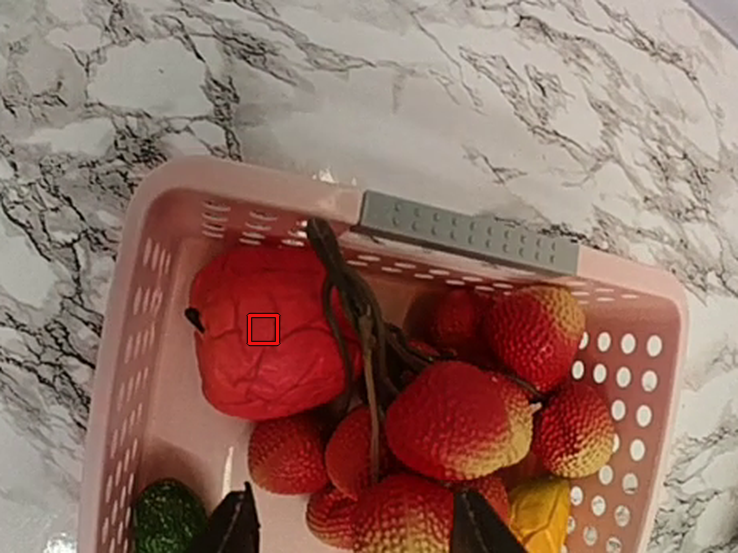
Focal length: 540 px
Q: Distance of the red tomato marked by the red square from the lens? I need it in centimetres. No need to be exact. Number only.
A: 16
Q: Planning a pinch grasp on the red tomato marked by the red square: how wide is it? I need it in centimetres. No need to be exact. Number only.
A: 4
